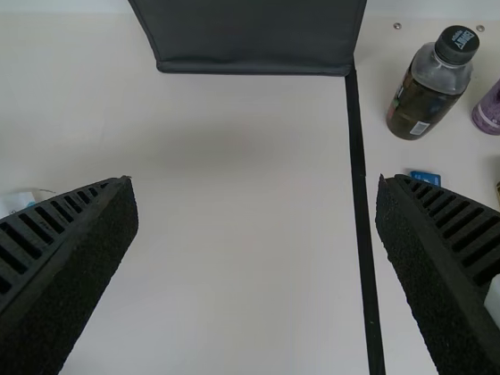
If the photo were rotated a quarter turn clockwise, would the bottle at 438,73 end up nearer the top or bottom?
bottom
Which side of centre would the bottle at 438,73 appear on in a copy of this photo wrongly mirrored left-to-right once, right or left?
left
